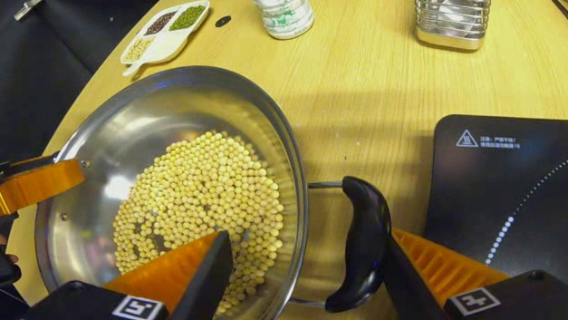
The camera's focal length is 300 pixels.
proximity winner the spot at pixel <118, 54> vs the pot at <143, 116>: The pot at <143, 116>.
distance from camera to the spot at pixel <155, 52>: 16.2 inches.
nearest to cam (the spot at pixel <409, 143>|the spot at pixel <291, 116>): The spot at pixel <409, 143>.
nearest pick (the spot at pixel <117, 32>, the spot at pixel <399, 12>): The spot at pixel <399, 12>.
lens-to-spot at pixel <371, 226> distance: 5.4 inches.
